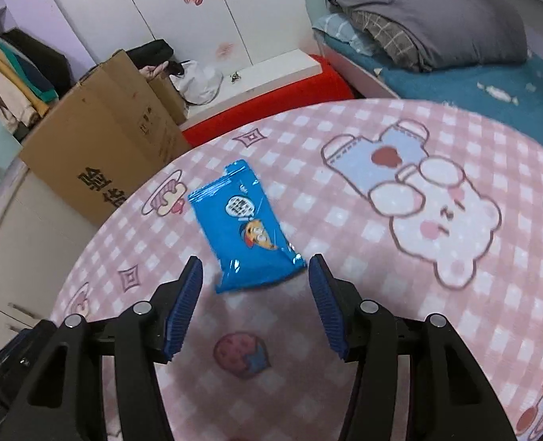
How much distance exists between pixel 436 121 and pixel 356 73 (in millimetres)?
873

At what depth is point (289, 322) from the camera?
4.60 inches

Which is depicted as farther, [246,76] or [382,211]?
[246,76]

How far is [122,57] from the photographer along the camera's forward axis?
58.1 cm

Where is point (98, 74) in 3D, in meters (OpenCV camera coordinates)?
(-0.474, -0.394, 0.460)

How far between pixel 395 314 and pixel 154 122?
2.801 feet

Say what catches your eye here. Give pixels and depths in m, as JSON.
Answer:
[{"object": "pink checked tablecloth", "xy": [334, 391], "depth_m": 0.091}, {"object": "blue snack wrapper", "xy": [244, 227], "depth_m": 0.143}]

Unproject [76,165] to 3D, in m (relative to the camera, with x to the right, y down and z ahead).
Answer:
(-0.617, -0.159, 0.582)

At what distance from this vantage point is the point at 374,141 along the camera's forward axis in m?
0.160

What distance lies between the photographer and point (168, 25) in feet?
2.673

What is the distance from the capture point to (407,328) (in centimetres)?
7.1

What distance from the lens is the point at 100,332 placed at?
0.062 meters

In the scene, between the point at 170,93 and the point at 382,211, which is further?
the point at 170,93

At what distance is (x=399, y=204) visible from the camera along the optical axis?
12.9 cm

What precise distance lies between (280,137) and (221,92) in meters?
0.985

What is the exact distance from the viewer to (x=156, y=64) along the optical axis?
2.682 feet

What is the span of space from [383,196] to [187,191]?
0.493 feet
